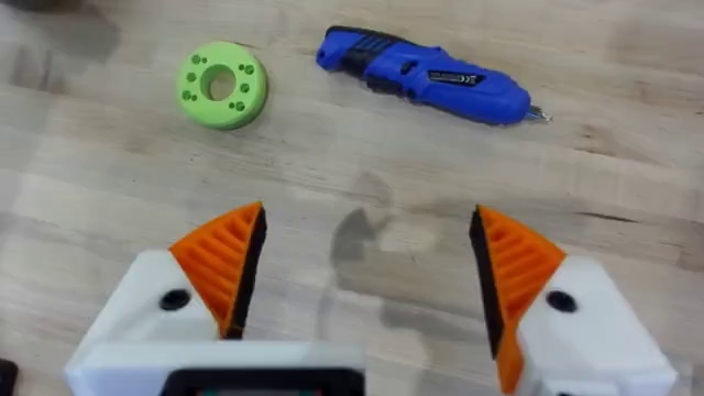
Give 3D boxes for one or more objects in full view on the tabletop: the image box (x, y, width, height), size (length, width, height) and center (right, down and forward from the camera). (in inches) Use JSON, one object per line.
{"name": "blue electric screwdriver", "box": [317, 25, 234, 99], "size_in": [8.7, 2.0, 1.7], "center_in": [3.0, -4.3, 15.0]}
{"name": "black plastic part", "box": [366, 75, 38, 21], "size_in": [1.4, 0.4, 1.1], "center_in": [1.3, -4.3, 15.5]}
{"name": "green plastic ring", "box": [177, 42, 90, 87], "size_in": [3.6, 3.4, 0.9], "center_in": [-5.1, -4.5, 16.3]}

